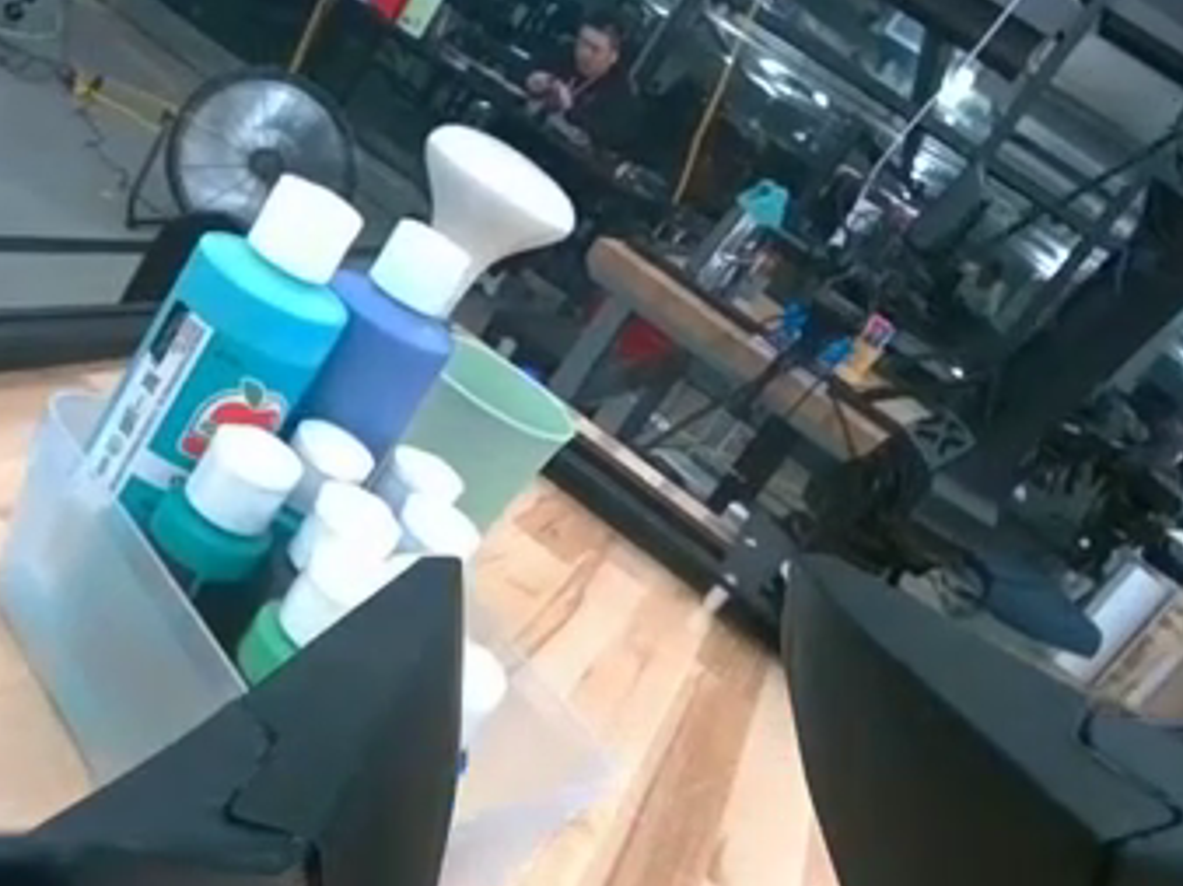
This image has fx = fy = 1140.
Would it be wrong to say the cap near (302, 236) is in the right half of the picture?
Yes.
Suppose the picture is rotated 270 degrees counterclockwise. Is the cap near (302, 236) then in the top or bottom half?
Top.
